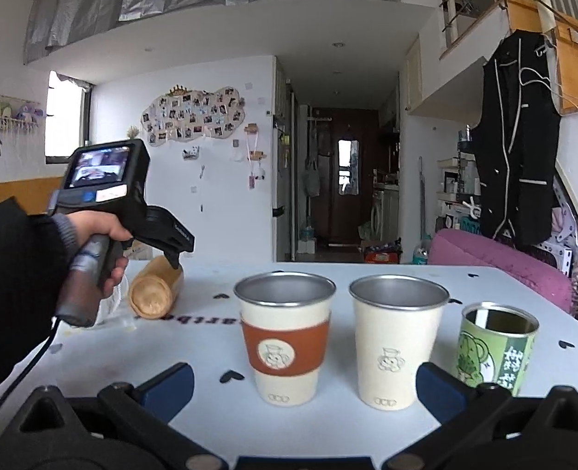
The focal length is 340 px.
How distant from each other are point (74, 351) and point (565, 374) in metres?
0.575

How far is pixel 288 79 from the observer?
307.9 centimetres

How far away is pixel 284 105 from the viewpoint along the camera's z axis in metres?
2.969

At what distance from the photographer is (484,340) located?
0.225 metres

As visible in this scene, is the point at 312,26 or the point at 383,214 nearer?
the point at 312,26

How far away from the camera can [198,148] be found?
2.595m

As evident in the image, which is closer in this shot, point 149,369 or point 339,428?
point 339,428

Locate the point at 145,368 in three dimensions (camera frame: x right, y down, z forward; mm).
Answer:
(-154, 135, 320)

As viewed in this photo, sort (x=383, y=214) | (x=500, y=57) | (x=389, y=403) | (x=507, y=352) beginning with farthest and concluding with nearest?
(x=383, y=214) > (x=500, y=57) > (x=389, y=403) > (x=507, y=352)

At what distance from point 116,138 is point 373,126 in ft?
10.312

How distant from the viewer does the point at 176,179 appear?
264.6cm

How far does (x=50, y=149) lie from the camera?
7.159ft

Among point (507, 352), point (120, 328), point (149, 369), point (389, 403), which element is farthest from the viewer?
point (120, 328)

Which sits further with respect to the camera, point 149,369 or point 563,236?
point 563,236

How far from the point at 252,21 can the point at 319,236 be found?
3131 mm

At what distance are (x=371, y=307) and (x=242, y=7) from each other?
1.918m

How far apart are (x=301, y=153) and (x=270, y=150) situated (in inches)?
68.33

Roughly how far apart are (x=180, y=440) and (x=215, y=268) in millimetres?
671

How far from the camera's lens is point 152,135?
2.615 metres

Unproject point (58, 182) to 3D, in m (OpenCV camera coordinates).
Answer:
(-1.791, -0.467, 2.223)

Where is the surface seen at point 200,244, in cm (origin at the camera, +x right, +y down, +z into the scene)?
(-70.6, 6.2, 270.1)

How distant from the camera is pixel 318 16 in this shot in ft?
5.624

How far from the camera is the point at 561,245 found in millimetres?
658
